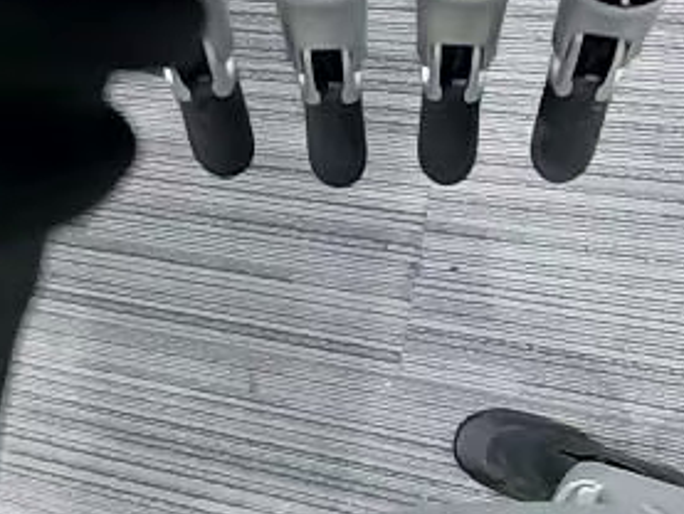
quick check: the point at (x=682, y=169) or the point at (x=169, y=13) closer to cam? Reply in plain English. The point at (x=682, y=169) and the point at (x=169, y=13) differ in depth, and the closer of them is the point at (x=169, y=13).
Tell me the depth offset from the point at (x=628, y=206) to the point at (x=112, y=342). Reply in plain English. The depth offset of the point at (x=112, y=342) relative to the point at (x=628, y=206) is 127 millimetres.
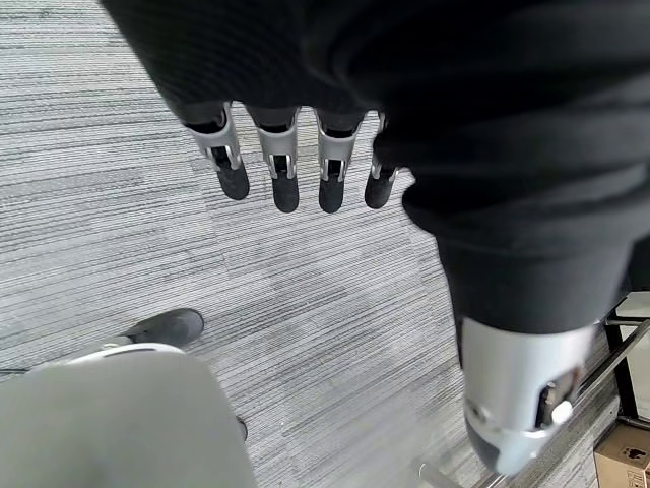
quick check: the point at (x=23, y=284) or the point at (x=498, y=306) closer to cam? Reply in plain English. The point at (x=23, y=284) and the point at (x=498, y=306) differ in depth, and the closer of them is the point at (x=498, y=306).
Tell me the depth offset from the point at (x=229, y=44) to the point at (x=256, y=422). Reply in plain English. The depth offset of the point at (x=256, y=422) relative to the point at (x=229, y=44) is 506 millimetres.
